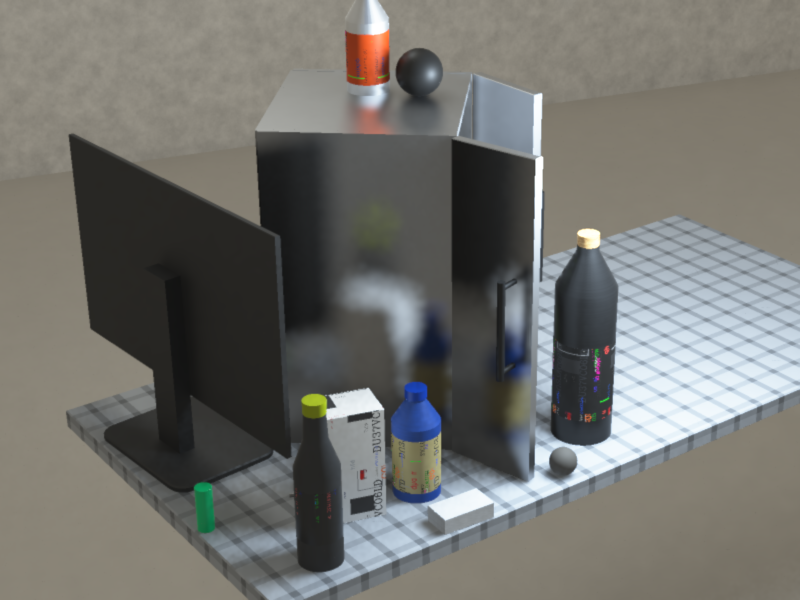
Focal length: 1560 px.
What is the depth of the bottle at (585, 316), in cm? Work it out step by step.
Actual size ≈ 31.8 cm
Endpoints: (581, 445), (588, 229)
Size in the image = √((588 − 581)² + (445 − 229)²) = 216 px
Depth = focal length × actual size / size in the image = 1560 × 31.8 / 216 = 229.7 cm
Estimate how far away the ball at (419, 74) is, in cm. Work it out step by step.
Actual size ≈ 6.4 cm
Endpoints: (419, 48), (419, 95)
Size in the image = 95 − 48 = 47 px
Depth = focal length × actual size / size in the image = 1560 × 6.4 / 47 = 212.4 cm
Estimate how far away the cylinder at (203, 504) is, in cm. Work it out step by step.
Actual size ≈ 6.9 cm
Endpoints: (202, 482), (206, 532)
Size in the image = √((206 − 202)² + (532 − 482)²) = 50 px
Depth = focal length × actual size / size in the image = 1560 × 6.9 / 50 = 215.3 cm
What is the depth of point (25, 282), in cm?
453.0
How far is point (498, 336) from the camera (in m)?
2.030
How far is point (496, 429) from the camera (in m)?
2.141
